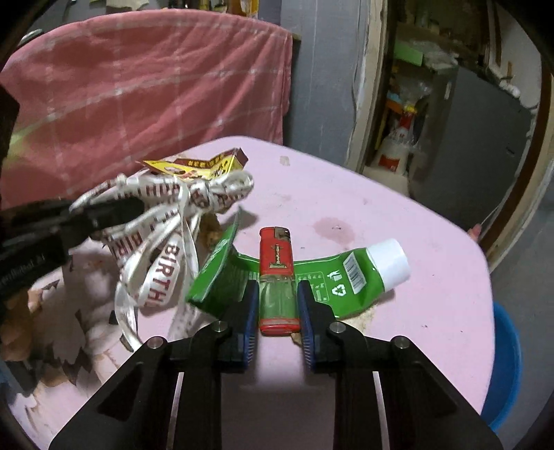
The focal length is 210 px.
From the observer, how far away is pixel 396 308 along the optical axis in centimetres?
12.8

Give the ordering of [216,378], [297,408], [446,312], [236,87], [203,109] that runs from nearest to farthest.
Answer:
[216,378]
[297,408]
[446,312]
[203,109]
[236,87]

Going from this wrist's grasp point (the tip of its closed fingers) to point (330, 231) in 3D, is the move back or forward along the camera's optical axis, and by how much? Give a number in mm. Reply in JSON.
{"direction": "forward", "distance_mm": 55}

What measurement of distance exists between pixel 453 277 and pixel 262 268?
0.18m

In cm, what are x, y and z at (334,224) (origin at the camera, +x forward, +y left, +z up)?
(19.1, -5.5, 0.6)

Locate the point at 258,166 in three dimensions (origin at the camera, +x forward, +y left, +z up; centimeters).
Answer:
(26.4, 2.0, 8.2)

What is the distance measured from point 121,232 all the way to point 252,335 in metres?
0.10

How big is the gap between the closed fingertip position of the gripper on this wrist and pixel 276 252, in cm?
2.5

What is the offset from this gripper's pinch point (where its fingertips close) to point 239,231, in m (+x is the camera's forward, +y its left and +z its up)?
(0.049, 0.031, 0.036)

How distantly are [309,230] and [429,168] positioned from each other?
1024mm

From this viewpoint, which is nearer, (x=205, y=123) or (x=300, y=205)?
(x=300, y=205)

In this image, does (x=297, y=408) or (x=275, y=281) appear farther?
(x=275, y=281)

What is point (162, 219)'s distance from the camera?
12.9 centimetres

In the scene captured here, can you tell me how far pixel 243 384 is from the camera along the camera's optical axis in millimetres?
91

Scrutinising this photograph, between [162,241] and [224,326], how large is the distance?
7.4 centimetres

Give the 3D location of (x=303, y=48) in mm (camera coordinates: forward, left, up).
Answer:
(488, -92, 580)

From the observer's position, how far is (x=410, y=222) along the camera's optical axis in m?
0.20

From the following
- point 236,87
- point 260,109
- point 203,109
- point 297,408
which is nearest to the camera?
point 297,408

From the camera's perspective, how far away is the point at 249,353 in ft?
0.24

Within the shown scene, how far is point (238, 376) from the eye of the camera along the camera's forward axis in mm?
95

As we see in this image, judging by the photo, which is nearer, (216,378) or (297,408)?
(216,378)

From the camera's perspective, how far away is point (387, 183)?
48.18 inches

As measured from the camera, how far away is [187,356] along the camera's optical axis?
0.214 feet

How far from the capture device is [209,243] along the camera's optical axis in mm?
159

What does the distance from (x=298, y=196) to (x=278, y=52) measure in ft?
1.57

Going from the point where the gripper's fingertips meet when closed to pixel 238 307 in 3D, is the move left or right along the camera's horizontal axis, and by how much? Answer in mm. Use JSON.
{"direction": "left", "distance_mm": 18}

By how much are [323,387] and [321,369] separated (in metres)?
0.04
